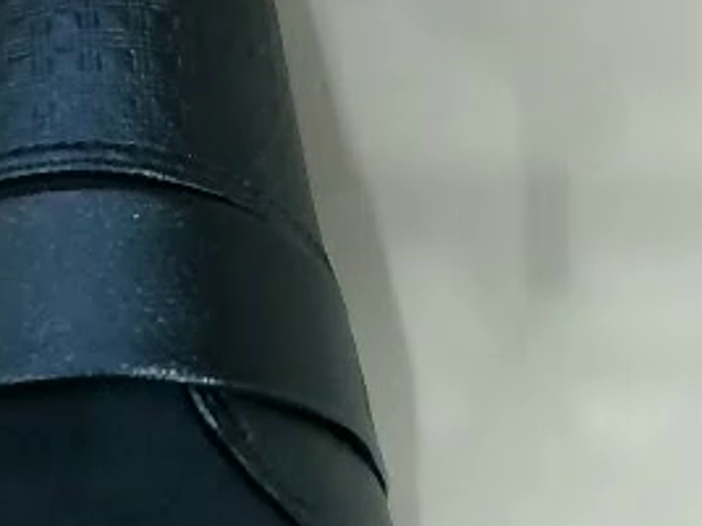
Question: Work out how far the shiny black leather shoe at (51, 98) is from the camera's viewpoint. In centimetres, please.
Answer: 10 centimetres

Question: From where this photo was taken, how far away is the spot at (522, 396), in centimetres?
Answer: 19 centimetres

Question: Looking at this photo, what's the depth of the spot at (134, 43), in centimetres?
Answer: 11 centimetres

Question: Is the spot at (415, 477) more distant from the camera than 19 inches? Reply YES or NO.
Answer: NO

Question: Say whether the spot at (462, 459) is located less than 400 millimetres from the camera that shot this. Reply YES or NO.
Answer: YES

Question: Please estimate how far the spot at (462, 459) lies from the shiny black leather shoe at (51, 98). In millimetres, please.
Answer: 125 millimetres

